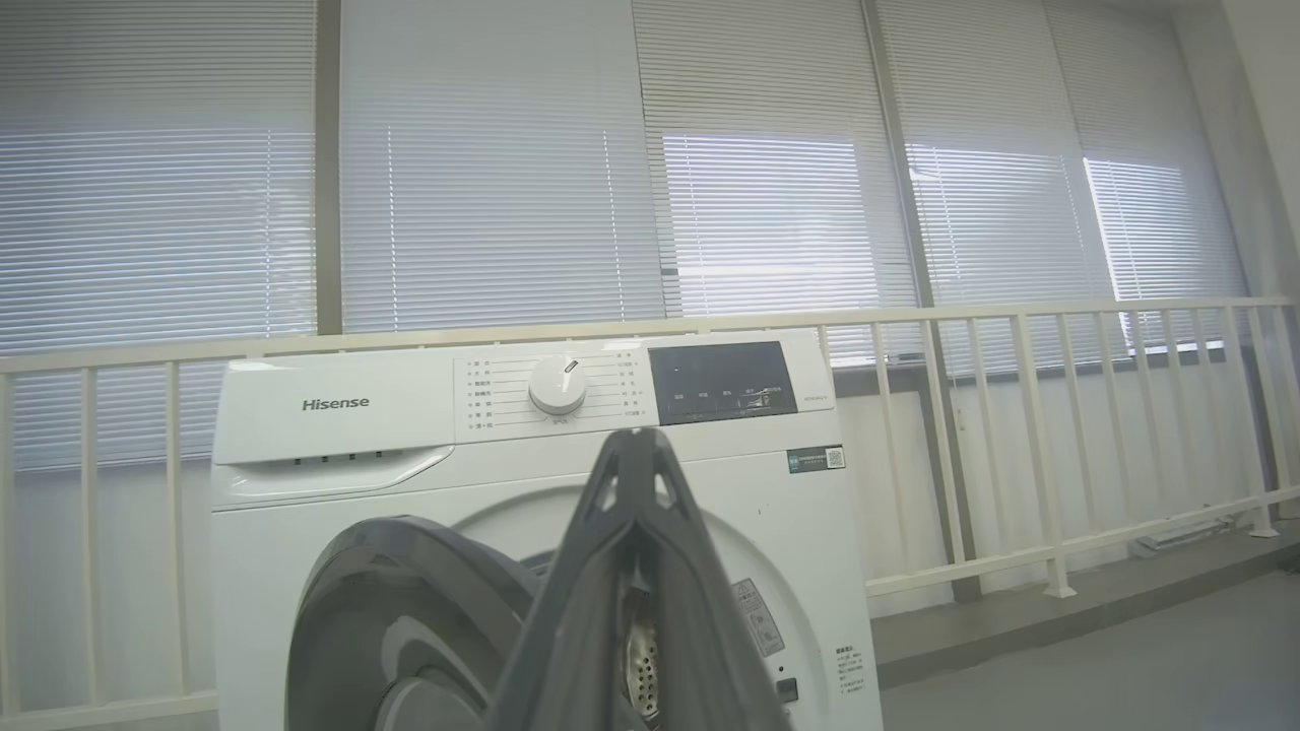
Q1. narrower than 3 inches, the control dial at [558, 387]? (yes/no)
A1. yes

